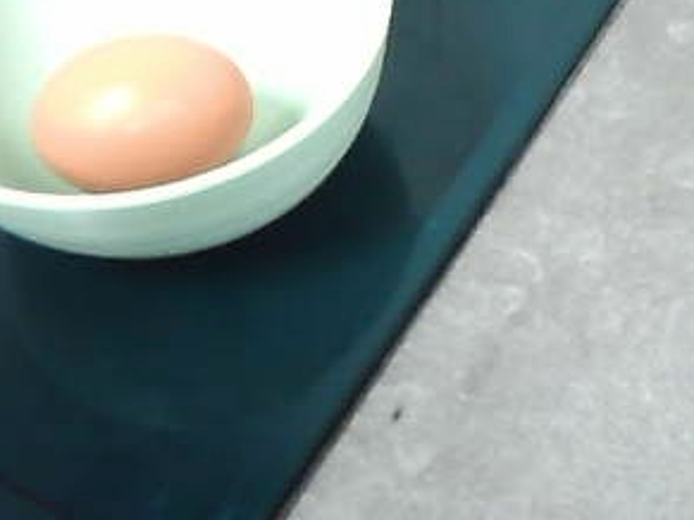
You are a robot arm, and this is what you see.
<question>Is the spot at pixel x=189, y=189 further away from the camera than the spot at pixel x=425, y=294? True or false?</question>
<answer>false</answer>
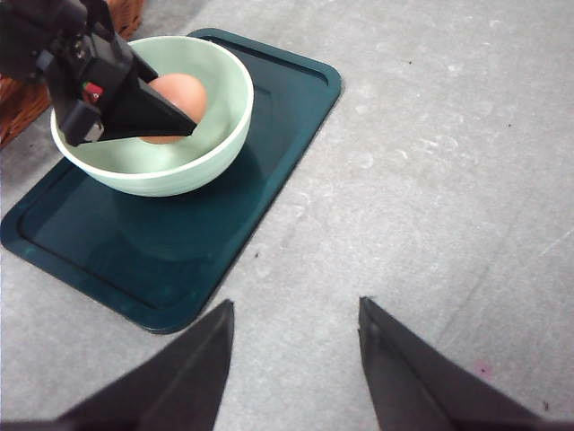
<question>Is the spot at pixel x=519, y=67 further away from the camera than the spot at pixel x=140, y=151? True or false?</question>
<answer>true</answer>
